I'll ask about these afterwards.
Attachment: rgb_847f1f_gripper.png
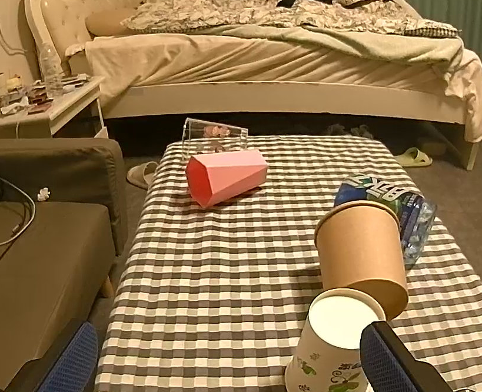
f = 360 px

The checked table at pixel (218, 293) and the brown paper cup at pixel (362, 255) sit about 14 centimetres from each other.
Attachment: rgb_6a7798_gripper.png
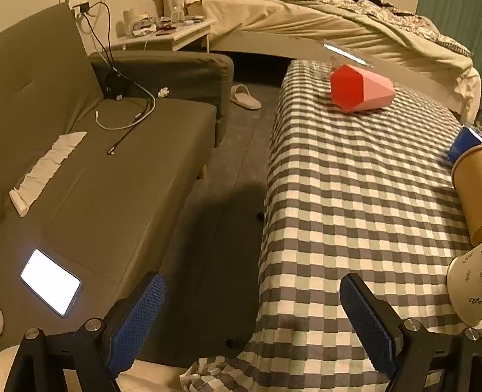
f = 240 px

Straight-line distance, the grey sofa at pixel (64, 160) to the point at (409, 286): 75 centimetres.
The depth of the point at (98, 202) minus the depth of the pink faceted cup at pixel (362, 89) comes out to 19 centimetres.
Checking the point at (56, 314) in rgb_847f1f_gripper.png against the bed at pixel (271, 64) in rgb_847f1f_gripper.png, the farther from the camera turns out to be the bed at pixel (271, 64) in rgb_847f1f_gripper.png.
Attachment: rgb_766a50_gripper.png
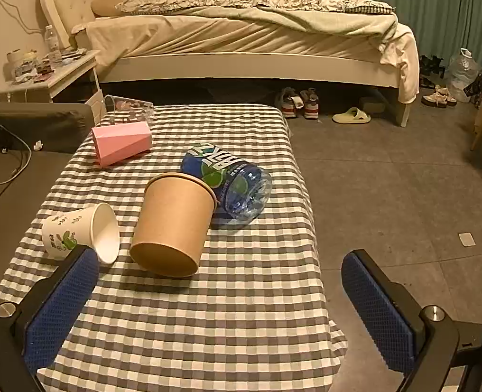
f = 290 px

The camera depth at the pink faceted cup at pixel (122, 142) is 44 centimetres.
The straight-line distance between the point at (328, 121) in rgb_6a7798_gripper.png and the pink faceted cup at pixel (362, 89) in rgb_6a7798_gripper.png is 6 centimetres.
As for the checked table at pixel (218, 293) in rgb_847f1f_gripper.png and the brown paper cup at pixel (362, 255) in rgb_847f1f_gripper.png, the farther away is the checked table.
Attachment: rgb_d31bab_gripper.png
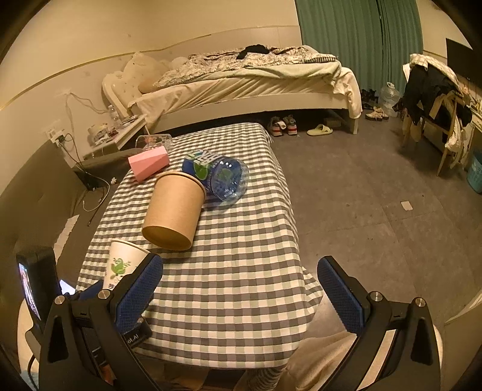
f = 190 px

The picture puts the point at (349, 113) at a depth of 125 centimetres.
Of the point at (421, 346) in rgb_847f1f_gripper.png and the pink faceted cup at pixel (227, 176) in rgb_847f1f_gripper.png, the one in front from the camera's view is the point at (421, 346) in rgb_847f1f_gripper.png.
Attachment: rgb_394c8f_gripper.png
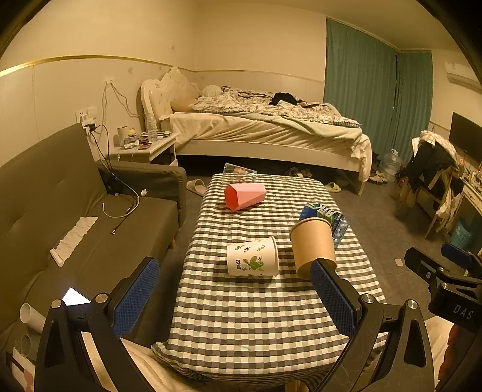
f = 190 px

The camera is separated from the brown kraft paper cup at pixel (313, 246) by 28 centimetres.
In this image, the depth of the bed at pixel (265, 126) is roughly 138 centimetres.
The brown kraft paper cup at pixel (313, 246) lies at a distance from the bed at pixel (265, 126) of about 131 centimetres.
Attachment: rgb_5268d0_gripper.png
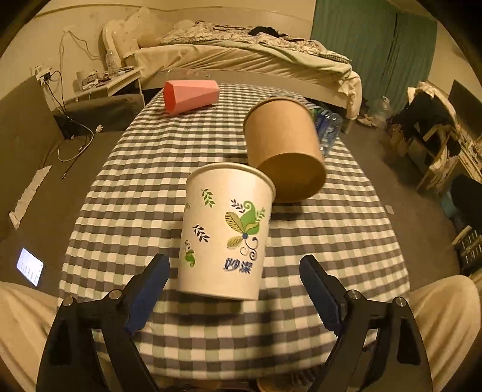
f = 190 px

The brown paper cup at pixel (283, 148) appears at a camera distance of 14 centimetres.
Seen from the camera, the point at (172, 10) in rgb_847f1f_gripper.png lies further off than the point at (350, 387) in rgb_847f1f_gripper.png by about 135 centimetres.
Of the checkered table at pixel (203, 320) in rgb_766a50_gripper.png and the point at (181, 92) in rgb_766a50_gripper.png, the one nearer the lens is the checkered table at pixel (203, 320) in rgb_766a50_gripper.png.
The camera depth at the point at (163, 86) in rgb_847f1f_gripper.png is 148 centimetres.
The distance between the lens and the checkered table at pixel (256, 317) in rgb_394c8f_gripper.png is 25 centimetres.
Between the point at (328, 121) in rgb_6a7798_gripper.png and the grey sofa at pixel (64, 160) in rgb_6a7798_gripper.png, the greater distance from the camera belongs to the grey sofa at pixel (64, 160) in rgb_6a7798_gripper.png.
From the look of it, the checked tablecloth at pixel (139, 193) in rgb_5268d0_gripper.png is 18 centimetres from the camera.
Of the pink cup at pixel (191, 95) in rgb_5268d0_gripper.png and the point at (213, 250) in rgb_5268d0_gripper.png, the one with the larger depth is the pink cup at pixel (191, 95) in rgb_5268d0_gripper.png.
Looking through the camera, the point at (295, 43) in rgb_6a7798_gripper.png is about 113 centimetres away.
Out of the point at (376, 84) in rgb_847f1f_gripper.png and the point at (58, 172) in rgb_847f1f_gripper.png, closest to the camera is the point at (58, 172) in rgb_847f1f_gripper.png.
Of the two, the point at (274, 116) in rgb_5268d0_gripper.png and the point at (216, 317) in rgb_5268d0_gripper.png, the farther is the point at (274, 116) in rgb_5268d0_gripper.png.
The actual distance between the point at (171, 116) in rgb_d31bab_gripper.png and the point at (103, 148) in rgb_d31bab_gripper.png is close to 63 centimetres.
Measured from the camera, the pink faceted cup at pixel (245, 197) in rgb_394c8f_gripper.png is 44 centimetres away.
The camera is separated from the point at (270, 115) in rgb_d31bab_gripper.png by 150 centimetres.
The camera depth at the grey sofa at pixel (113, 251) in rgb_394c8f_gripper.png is 57 centimetres.
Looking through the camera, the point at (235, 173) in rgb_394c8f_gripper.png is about 52 centimetres away.
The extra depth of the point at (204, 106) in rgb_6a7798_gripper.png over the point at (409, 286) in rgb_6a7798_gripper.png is 55 centimetres.
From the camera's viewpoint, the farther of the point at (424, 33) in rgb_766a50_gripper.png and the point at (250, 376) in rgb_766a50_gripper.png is the point at (424, 33) in rgb_766a50_gripper.png.
